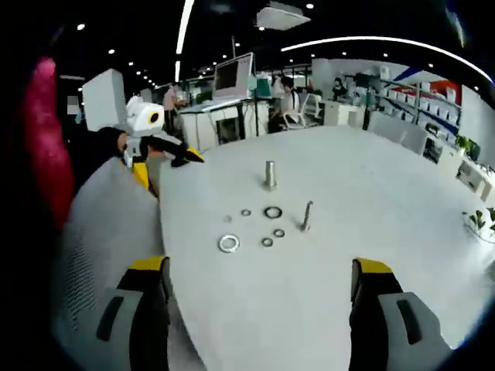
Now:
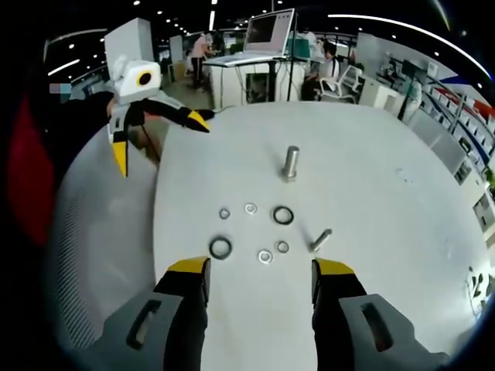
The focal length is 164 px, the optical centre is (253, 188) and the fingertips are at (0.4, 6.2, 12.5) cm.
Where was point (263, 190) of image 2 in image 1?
[252, 199]
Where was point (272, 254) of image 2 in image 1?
[272, 240]
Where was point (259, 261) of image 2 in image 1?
[262, 247]
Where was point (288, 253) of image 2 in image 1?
[284, 237]
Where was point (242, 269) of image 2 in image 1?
[249, 255]
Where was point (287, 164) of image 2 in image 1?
[267, 176]
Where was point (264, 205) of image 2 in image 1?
[257, 209]
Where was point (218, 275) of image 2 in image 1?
[230, 263]
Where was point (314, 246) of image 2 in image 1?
[304, 226]
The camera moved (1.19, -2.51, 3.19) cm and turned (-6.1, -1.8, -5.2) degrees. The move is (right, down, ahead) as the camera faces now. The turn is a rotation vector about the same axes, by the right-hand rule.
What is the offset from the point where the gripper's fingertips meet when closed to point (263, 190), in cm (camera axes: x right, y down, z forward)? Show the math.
Match in image 1: (252, 199)
Lens distortion: small
Without the rotation = (252, 199) rotated by (6.1, 1.8, 5.2) degrees = (257, 182)
Disparity in y = 182 − 190 = -8 px, too small to triangulate
Estimated depth ≈ 28.2 cm
Right of the camera = (x − centre x) × depth ÷ focal length = (263 − 253) × 28.2 ÷ 164 = 1.7 cm
Down from the camera = (y − centre y) × depth ÷ focal length = (190 − 188) × 28.2 ÷ 164 = 0.3 cm
Offset = (right, down, depth) − fingertips = (1.7, 0.3, 28.2) − (0.4, 6.2, 12.5) = (1.3, -5.9, 15.7) cm
Between the fingers? no
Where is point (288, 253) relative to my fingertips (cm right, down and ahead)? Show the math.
Match in image 1: (284, 237)
Lens distortion: too large to triangulate
Estimated depth ≈ 20.9 cm
Right of the camera ≈ 4.8 cm
Down from the camera ≈ 8.9 cm
Offset = (right, down, depth) − fingertips = (4.8, 8.9, 20.9) − (0.4, 6.2, 12.5) = (4.4, 2.7, 8.4) cm
Between the fingers? no
